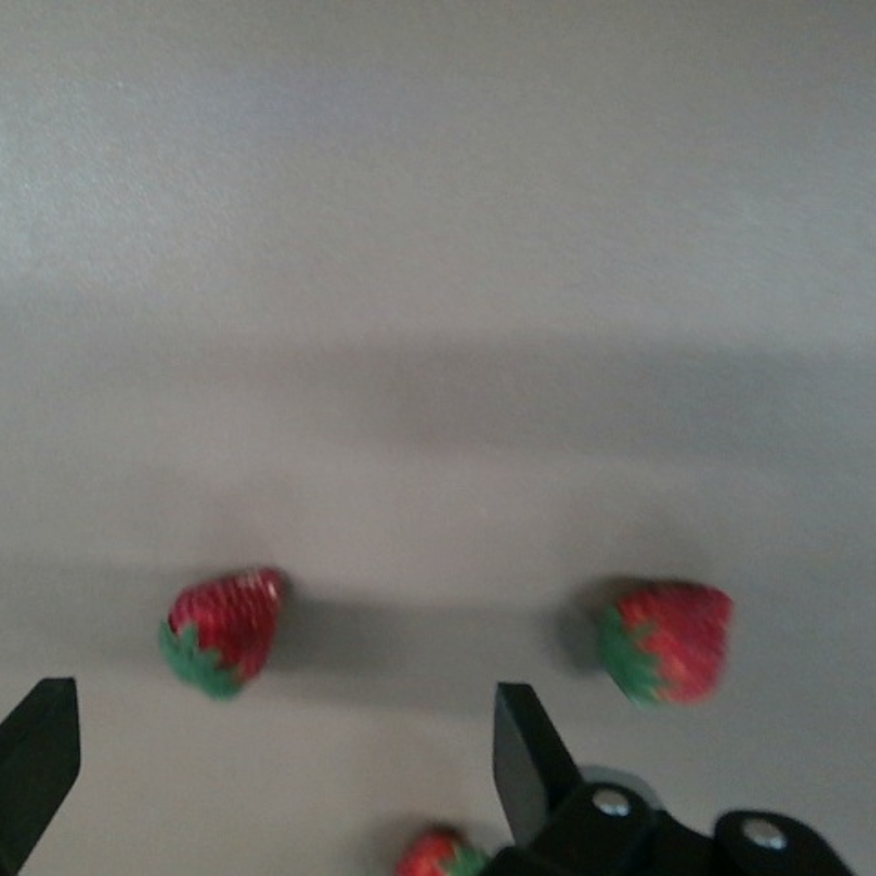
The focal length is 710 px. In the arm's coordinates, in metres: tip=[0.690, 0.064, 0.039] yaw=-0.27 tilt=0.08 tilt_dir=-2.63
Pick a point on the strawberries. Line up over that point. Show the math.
Strawberries: pixel (227, 628)
Going straight down, the gripper lands at: (311, 618)
Offset right in the picture: about -0.020 m
Offset up in the picture: about 0.008 m
Picture right, in the arm's axes = (cos(yaw), sin(yaw)) = (cos(-0.27), sin(-0.27)) = (0.964, -0.267)
Picture up, in the arm's axes = (-sin(yaw), cos(yaw)) = (0.267, 0.964)
Move = offset right * picture right + offset up * picture up = -0.020 * (0.964, -0.267) + 0.008 * (0.267, 0.964) = (-0.017, 0.013) m
Target = tip + move = (0.690, 0.064) + (-0.017, 0.013) = (0.673, 0.077) m
Length of the move = sqrt((-0.017)^2 + 0.013^2) = 0.021 m
Lined up before moving (within 0.02 m)? 0.021 >= 0.02, so no
